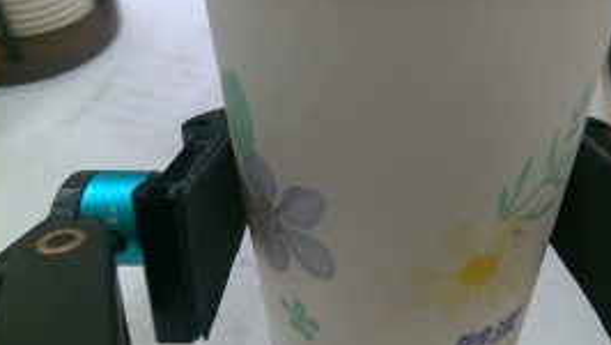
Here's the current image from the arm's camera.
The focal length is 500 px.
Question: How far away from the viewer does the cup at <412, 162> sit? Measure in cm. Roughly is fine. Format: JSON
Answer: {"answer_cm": 6}

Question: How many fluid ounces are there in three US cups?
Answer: There are 24 US fluid ounces in three US cups.

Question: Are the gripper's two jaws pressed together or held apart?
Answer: The two jaws are held apart.

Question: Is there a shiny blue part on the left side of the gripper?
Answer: Yes, there is a shiny blue part on the left side of the gripper.

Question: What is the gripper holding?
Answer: A flower-patterned paper cup

